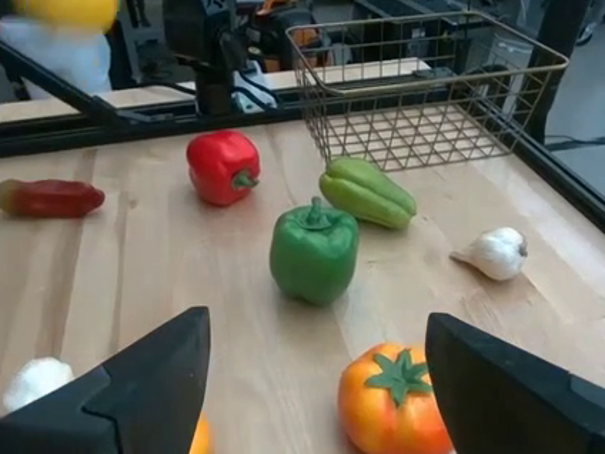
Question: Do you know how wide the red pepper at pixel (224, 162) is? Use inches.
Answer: I'd put it at 3.0in.

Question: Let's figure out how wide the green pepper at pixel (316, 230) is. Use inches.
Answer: 2.7in or so.

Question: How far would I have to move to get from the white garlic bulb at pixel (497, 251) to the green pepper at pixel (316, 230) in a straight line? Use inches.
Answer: Close to 6.5in.

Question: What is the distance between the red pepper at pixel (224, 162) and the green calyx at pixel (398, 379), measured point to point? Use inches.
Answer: Straight line: 11.7in.

